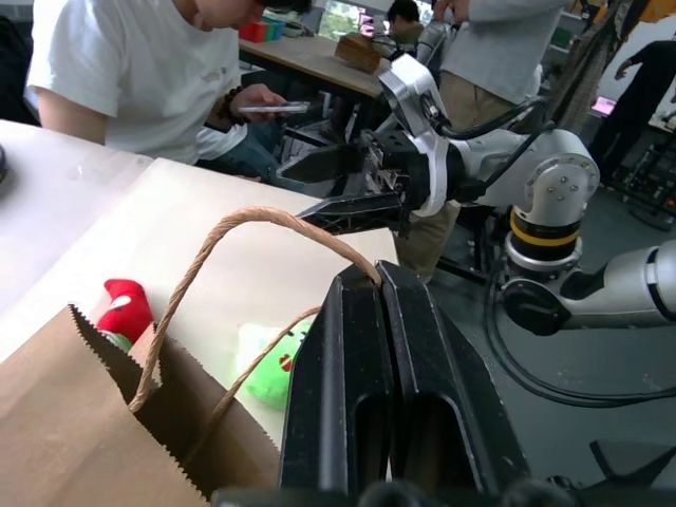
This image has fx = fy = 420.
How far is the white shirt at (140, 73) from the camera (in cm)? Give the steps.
True span ≈ 35.9 cm
Edge pixels: (34, 54), (227, 90)
Span in the image = sqrt((227 - 34)^2 + (90 - 54)^2) = 196 px
Depth = focal length * true span / span in the image = 420 * 35.9 / 196 = 76.9 cm
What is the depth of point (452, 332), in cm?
7.0
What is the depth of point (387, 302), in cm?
7.6
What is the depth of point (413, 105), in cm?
31.7
